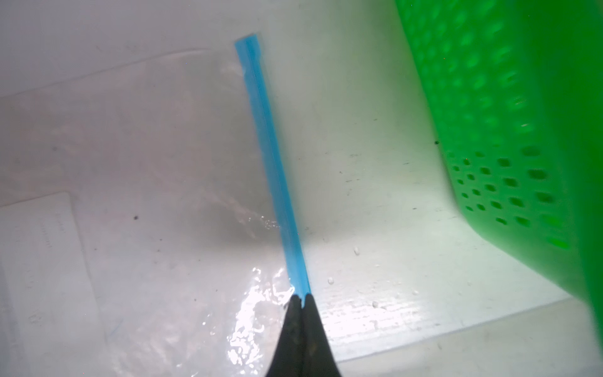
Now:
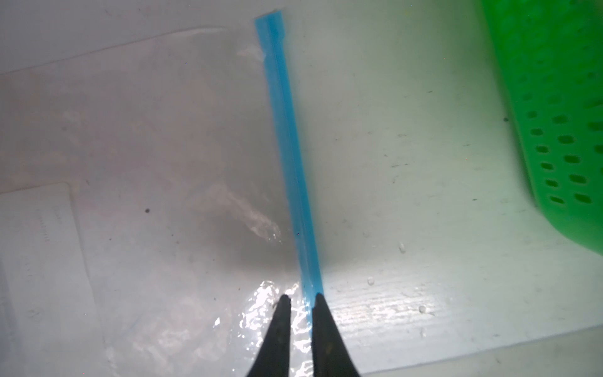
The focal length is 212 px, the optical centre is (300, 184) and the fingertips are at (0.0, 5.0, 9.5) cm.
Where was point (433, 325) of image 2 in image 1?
[384, 317]
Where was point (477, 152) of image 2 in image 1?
[414, 169]
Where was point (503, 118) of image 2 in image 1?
[434, 141]
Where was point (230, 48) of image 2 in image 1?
[214, 67]
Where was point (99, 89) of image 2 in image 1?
[96, 107]
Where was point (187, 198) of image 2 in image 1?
[179, 202]
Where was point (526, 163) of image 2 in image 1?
[451, 178]
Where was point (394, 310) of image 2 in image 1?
[351, 306]
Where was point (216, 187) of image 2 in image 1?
[206, 191]
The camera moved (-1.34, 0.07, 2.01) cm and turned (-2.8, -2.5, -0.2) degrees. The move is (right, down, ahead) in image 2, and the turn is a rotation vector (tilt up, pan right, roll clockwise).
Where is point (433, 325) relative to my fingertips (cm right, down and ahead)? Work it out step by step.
In image 1: (384, 317)
Lens distortion: small
Corrected for the turn = (384, 317) rotated by (2.8, 2.5, 0.2) degrees = (392, 306)
Disparity in x = 392 - 433 = -41 px
Pixels from centre = 392 - 300 = 92 px
Depth = (focal length * move right - pixels from centre * move ahead) / disparity = (212 * (-1.34) - 92 * 2.01) / (-41) = (-284.08 - 184.92) / (-41) = -469 / (-41) = 11.4 cm
Right of the camera: about 7.2 cm
Down from the camera: about 7.1 cm
From the fingertips = (right, down, depth) - fingertips = (7.2, 7.1, 11.4) - (0.0, 5.0, 9.5) = (7.2, 2.1, 1.9) cm
Is that point where the fingertips would close? no
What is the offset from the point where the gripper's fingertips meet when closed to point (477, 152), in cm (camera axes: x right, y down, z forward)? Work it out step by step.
In image 1: (414, 169)
Lens distortion: small
Corrected for the turn = (414, 169) rotated by (2.8, 2.5, 0.2) degrees = (427, 158)
Disparity in x = 427 - 477 = -50 px
Pixels from centre = 427 - 300 = 127 px
Depth = (focal length * move right - pixels from centre * move ahead) / disparity = (212 * (-1.34) - 127 * 2.01) / (-50) = (-284.08 - 255.27) / (-50) = -539.35 / (-50) = 10.8 cm
Right of the camera = (x - centre x) * depth / focal length = (477 - 300) * 10.8 / 212 = 9.0 cm
Down from the camera = (y - centre y) * depth / focal length = (152 - 184) * 10.8 / 212 = -1.6 cm
From the fingertips = (right, down, depth) - fingertips = (9.0, -1.6, 10.8) - (0.0, 5.0, 9.5) = (9.0, -6.6, 1.3) cm
Is that point where the fingertips would close? no
